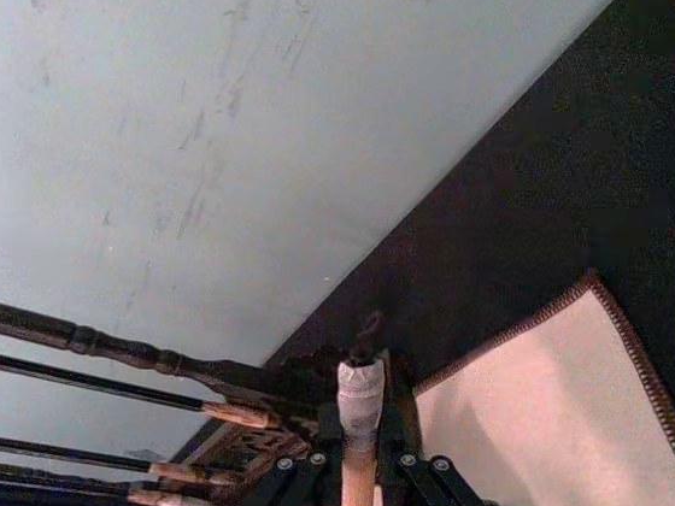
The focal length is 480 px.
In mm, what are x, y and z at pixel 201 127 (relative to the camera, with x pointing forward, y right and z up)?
(341, -97, 90)

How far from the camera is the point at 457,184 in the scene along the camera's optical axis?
1.166ft

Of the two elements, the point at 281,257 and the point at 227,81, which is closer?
the point at 227,81

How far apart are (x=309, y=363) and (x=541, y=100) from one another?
0.724 ft

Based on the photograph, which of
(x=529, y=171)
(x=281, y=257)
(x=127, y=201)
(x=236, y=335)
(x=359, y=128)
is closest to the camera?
(x=529, y=171)

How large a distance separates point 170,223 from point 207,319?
15.5cm

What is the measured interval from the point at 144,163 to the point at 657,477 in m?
0.36

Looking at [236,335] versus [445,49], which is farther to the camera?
[236,335]

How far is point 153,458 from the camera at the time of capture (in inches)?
34.95

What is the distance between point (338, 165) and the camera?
0.37 m

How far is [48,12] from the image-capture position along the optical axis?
0.28 metres

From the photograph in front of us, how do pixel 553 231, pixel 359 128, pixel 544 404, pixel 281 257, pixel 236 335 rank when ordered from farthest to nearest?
pixel 236 335
pixel 281 257
pixel 359 128
pixel 553 231
pixel 544 404

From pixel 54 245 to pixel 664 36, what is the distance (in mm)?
472

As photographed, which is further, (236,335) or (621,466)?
(236,335)

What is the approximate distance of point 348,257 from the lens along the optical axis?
0.46 m

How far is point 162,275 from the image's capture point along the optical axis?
468mm

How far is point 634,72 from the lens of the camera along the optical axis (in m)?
0.25

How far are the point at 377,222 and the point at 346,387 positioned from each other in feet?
0.96

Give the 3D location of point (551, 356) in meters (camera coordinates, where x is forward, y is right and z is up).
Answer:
(0.232, 0.106, -0.051)

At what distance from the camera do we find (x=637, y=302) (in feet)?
0.68

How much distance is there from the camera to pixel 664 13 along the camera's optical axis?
0.793 ft

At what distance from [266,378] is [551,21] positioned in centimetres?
27.3

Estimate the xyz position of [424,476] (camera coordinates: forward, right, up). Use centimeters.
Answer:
(12.6, 2.4, -6.1)
